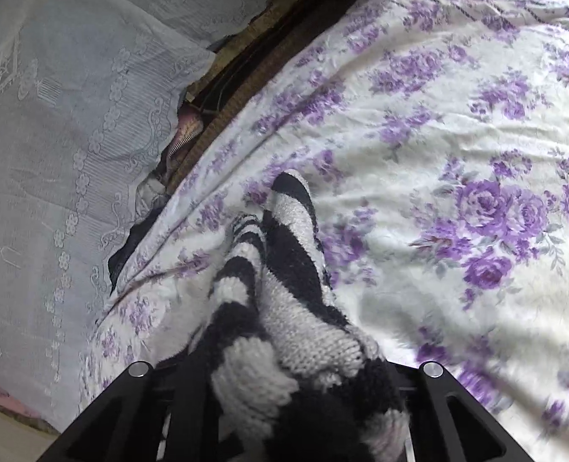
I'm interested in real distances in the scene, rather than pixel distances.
how far is it the spot at pixel column 424, row 251 to the spot at pixel column 336, row 273
A rough figure will do. Answer: 52mm.
Say how far the spot at pixel column 147, row 60 is from the spot at pixel column 395, row 138. A rough figure will do. Answer: 483mm.
Let me know the depth of the spot at pixel column 126, row 38. A rough figure will do. Answer: 323mm.
camera distance: the spot at pixel column 424, row 251 less than the spot at pixel column 336, row 273? Reply YES or NO. Answer: YES.
Using depth, how far is the spot at pixel column 81, row 342 from the spot at pixel column 80, row 351? A rough figure will do. Answer: 44mm.
